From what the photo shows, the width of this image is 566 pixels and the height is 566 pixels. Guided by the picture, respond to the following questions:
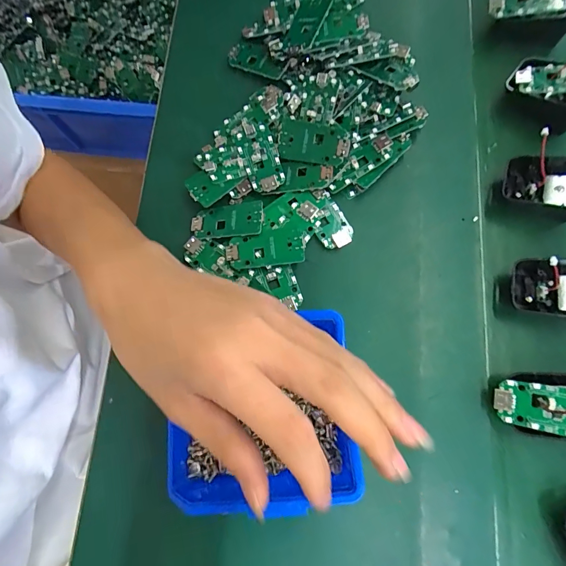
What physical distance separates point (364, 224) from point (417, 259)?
0.05 metres

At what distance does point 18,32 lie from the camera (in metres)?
0.57

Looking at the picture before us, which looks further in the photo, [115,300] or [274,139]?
[274,139]

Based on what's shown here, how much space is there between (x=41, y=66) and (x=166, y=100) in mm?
343

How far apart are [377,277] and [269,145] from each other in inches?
5.70

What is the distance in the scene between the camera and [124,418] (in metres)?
0.30

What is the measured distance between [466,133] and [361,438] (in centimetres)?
28.8

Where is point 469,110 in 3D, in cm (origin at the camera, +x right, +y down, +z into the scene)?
(16.7, -15.4, 33.4)

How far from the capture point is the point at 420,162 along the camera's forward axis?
0.32 m

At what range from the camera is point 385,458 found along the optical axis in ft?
0.55

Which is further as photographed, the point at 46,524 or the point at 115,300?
the point at 46,524

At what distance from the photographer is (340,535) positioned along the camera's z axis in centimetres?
26.6

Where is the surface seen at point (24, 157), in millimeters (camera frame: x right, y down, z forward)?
(-175, -85, 253)

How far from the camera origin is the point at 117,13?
584 mm

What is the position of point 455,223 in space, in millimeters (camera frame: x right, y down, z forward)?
(143, -49, 308)

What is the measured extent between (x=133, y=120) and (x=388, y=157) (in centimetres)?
42.6

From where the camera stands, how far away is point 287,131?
319 millimetres

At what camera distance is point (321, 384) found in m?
0.16

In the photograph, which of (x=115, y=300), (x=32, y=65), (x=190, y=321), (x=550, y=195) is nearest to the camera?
(x=190, y=321)

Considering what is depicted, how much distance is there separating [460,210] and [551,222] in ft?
0.26

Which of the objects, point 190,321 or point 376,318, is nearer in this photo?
point 190,321

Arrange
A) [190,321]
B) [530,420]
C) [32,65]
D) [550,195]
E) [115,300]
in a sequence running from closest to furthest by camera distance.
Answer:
[190,321], [115,300], [530,420], [550,195], [32,65]

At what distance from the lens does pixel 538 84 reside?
312 mm
